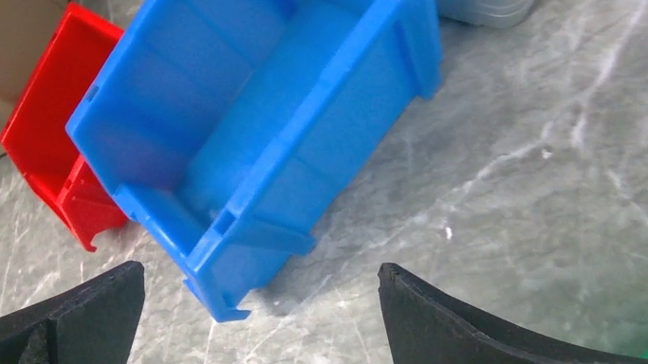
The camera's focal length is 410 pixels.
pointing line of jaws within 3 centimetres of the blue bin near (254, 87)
No.
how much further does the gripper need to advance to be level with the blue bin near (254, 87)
22 centimetres.
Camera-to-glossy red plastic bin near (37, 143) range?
39 centimetres.
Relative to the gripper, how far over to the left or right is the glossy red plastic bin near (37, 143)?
Left by 22 centimetres.
